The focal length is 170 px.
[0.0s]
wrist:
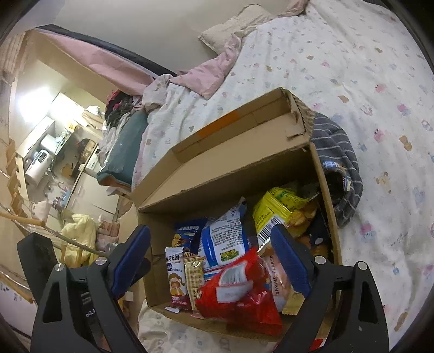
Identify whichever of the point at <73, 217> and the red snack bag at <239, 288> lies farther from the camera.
point at <73, 217>
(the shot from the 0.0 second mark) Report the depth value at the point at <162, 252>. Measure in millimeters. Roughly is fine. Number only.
282
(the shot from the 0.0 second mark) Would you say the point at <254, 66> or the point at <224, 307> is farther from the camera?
point at <254, 66>
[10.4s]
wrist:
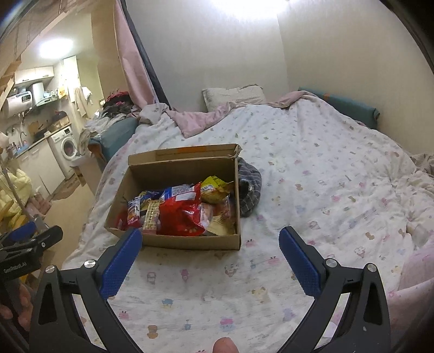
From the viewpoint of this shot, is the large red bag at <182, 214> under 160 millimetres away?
no
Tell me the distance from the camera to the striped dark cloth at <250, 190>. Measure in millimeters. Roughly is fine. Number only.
387
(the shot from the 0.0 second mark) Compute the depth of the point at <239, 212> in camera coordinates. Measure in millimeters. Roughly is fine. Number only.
219
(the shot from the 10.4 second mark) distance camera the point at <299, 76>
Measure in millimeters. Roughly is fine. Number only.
1266
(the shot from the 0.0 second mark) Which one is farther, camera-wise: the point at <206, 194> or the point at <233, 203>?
point at <233, 203>
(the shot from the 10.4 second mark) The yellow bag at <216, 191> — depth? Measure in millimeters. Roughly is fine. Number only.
359
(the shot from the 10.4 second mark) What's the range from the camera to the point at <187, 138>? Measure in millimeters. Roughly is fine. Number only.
889
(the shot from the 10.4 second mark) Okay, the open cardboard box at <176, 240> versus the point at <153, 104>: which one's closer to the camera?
open cardboard box at <176, 240>
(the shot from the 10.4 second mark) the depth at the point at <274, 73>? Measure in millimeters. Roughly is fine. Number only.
1475
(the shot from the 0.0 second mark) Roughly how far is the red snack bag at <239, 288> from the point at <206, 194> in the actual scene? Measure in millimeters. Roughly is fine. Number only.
131
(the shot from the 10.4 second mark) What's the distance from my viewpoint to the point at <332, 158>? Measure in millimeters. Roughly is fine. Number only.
502
